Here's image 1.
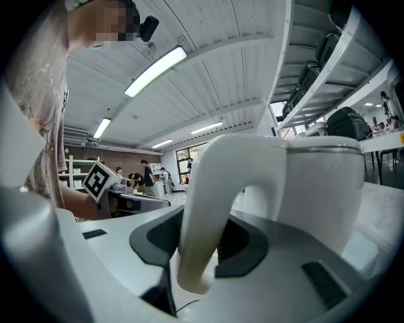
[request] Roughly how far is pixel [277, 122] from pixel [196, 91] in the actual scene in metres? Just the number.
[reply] 4.37
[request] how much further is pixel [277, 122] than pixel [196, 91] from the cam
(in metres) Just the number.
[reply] 1.81
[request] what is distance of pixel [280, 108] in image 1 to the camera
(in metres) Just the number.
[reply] 3.66
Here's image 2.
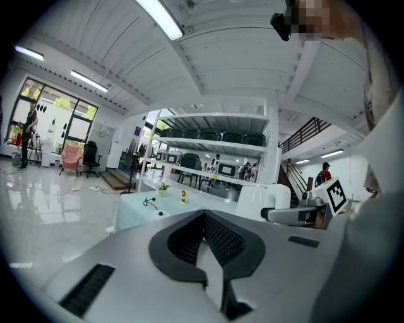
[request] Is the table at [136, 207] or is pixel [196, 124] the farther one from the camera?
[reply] pixel [196, 124]
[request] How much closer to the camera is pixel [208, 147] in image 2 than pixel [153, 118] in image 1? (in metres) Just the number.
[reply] 1.12
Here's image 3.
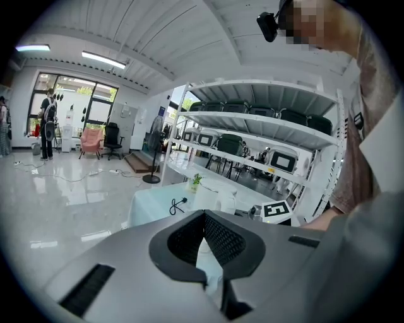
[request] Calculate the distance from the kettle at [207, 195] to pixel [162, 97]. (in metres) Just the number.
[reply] 5.25
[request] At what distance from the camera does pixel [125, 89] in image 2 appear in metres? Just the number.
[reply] 1.86
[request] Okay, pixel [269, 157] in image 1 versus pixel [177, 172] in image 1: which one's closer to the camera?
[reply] pixel [269, 157] in image 1
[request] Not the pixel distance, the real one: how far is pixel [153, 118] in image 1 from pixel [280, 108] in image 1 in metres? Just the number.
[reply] 5.78
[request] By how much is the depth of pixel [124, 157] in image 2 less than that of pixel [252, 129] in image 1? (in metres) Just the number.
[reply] 0.62
